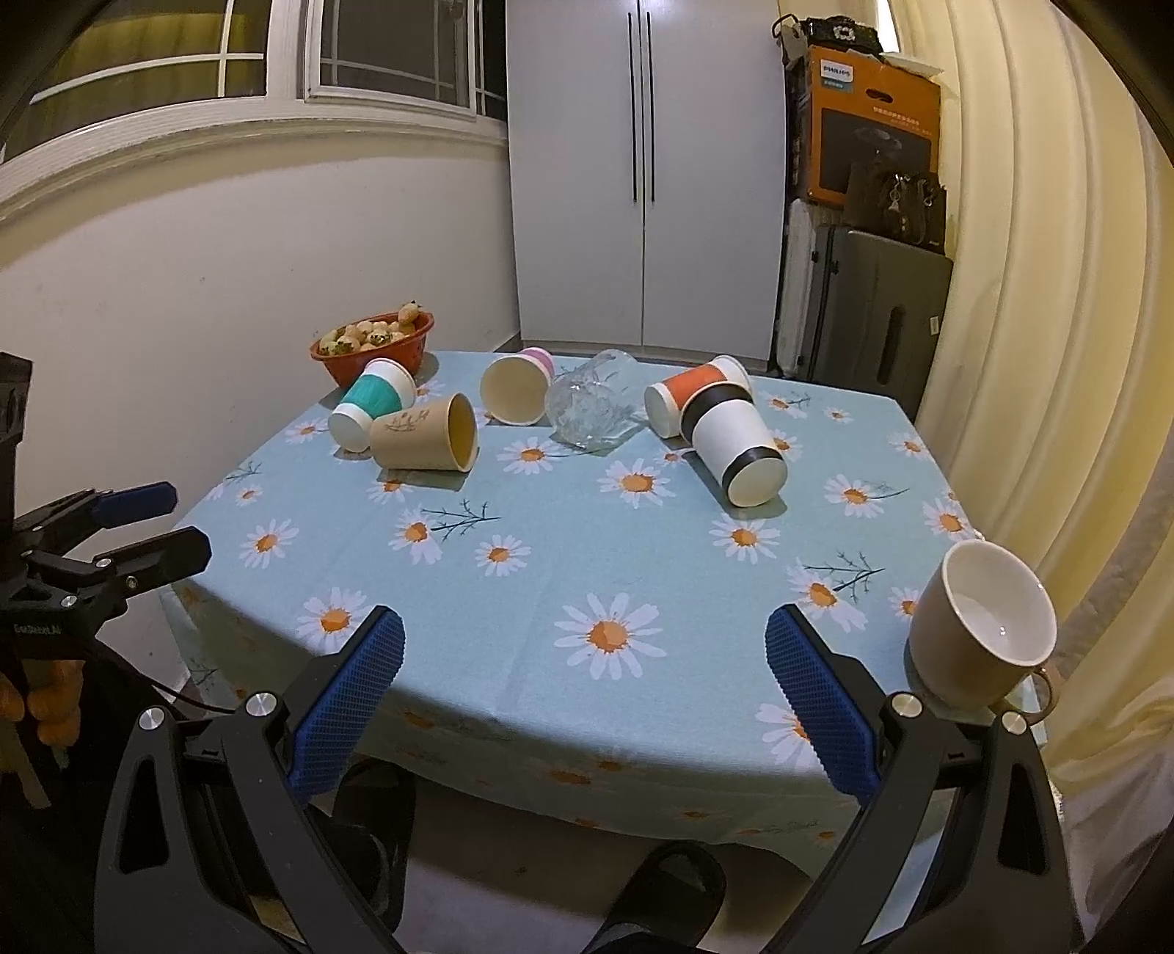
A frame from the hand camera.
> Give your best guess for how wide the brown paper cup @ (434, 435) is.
2.3 in
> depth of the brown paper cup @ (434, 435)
14.5 in
